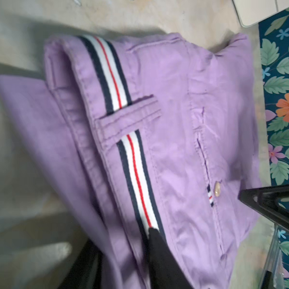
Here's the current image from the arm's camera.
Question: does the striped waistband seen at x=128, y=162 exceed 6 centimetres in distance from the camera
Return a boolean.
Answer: true

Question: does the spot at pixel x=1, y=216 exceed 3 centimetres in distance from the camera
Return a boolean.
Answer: true

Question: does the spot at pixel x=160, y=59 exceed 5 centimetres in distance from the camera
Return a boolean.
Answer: true

